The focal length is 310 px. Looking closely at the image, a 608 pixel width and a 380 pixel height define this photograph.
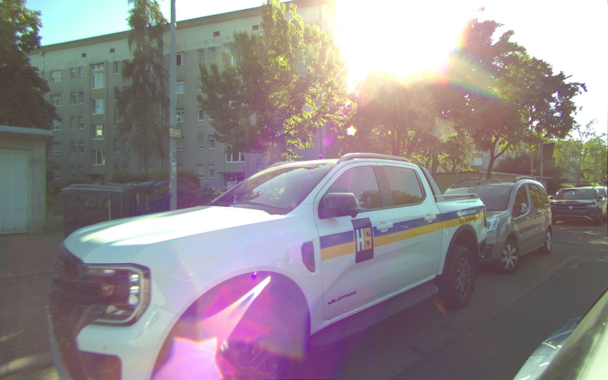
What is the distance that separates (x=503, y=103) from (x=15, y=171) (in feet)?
57.4

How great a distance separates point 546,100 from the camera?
18.3 meters

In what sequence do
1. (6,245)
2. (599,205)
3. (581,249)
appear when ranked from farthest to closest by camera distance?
(599,205) → (581,249) → (6,245)

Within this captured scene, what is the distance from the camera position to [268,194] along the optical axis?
2760 mm

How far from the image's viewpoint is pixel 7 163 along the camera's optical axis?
28.0ft

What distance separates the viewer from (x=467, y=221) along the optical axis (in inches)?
158

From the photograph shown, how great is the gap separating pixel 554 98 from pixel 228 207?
22.8 m

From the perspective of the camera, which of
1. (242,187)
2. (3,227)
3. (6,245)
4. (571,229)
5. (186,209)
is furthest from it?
(571,229)

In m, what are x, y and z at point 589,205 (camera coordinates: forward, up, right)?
(12.62, -0.76, 11.61)

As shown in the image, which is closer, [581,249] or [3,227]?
[581,249]

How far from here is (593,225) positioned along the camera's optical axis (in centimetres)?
1218

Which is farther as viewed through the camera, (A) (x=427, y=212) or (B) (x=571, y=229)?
(B) (x=571, y=229)

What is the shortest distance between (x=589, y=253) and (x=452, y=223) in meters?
6.04

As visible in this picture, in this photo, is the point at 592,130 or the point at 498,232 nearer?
the point at 498,232

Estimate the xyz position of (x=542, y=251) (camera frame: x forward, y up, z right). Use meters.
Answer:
(7.42, -1.49, 5.72)

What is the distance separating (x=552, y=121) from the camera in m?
18.7

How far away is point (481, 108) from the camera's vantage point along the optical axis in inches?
625

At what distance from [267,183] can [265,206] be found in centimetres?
61

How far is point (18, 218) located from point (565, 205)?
19.5 metres

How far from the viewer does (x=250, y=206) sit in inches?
96.6

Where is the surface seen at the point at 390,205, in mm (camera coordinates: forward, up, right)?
(3093, -175, 888)

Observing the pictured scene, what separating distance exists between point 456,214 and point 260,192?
2521mm

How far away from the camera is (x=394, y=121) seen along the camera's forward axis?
2236cm
